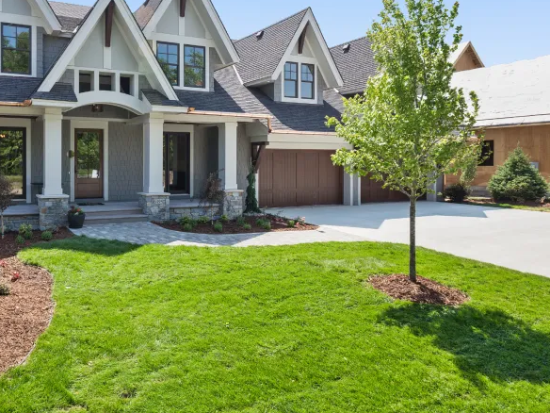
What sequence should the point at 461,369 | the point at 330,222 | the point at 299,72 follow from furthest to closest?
the point at 299,72
the point at 330,222
the point at 461,369

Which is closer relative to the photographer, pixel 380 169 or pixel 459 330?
pixel 459 330

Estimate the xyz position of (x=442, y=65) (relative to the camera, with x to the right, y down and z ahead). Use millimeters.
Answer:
(2451, -2071, 6805)

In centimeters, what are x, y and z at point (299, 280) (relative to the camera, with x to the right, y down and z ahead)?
(39, 117, 752)

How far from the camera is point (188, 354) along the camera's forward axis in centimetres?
508

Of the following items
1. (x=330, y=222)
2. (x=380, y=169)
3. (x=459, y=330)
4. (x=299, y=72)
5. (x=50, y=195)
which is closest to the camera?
(x=459, y=330)

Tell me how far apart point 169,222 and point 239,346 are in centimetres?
817

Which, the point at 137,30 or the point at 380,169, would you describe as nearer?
the point at 380,169

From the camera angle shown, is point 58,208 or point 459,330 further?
point 58,208

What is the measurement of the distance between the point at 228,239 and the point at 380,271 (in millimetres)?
4289

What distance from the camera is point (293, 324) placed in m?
5.96

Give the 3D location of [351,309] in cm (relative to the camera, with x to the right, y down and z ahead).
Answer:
(105, 141, 653)

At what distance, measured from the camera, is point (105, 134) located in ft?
47.7

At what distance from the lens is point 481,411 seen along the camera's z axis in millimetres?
4449

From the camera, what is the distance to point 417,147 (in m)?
7.11

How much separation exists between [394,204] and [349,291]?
1407cm

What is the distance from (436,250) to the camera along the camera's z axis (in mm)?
10503

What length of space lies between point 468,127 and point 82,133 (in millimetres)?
11635

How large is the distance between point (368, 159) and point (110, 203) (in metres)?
9.51

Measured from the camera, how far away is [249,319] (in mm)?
6033

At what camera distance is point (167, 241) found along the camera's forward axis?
10421 millimetres

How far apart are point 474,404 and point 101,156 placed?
13.0 m

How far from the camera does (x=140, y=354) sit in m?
5.05
